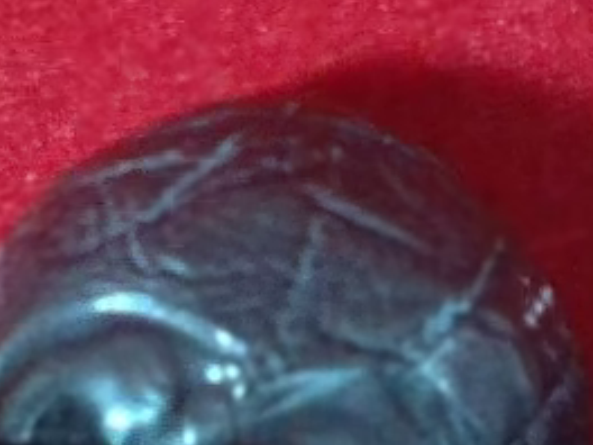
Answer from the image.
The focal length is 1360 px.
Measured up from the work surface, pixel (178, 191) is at 1.6 inches.
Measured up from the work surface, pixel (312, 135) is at 1.3 inches.
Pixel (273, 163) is 1.5 inches above the work surface.
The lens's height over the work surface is 5.7 inches.
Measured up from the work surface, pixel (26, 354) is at 1.9 inches.
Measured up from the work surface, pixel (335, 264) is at 1.8 inches.
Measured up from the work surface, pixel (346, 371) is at 2.0 inches.
